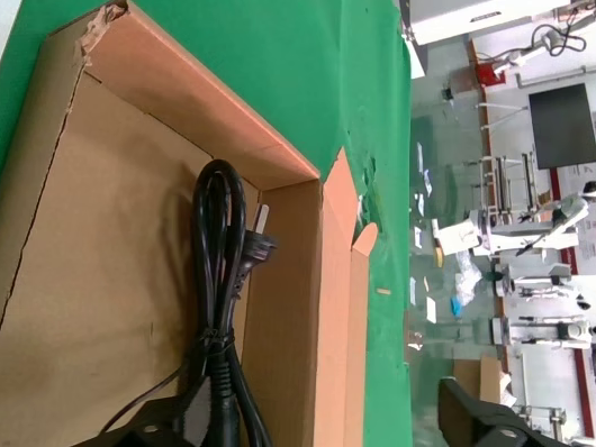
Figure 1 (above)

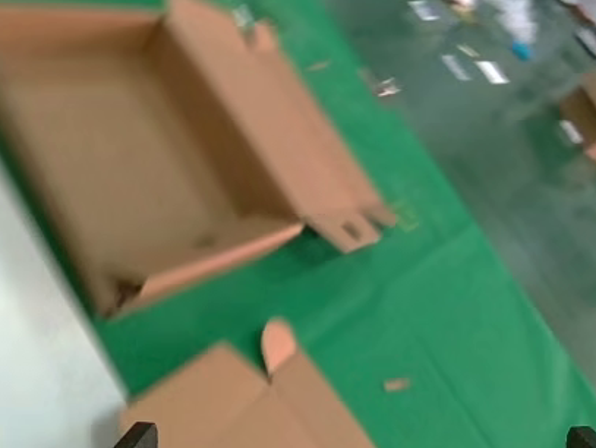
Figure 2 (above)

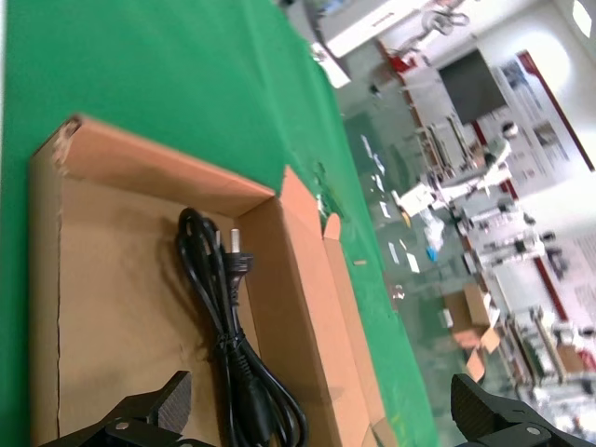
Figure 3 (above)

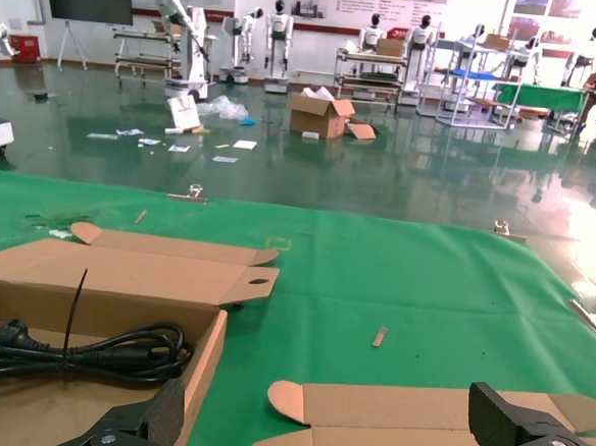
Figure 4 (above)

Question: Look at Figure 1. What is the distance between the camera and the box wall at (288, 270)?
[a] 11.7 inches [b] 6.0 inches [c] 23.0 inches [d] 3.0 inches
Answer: [a]

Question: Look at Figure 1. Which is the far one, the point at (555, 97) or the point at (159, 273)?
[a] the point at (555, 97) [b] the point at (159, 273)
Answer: [a]

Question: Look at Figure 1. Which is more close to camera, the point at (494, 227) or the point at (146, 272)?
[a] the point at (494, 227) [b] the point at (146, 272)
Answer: [b]

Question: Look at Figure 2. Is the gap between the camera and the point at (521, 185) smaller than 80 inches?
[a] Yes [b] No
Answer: [b]

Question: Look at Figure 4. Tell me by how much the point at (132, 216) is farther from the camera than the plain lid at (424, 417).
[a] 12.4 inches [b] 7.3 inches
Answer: [a]

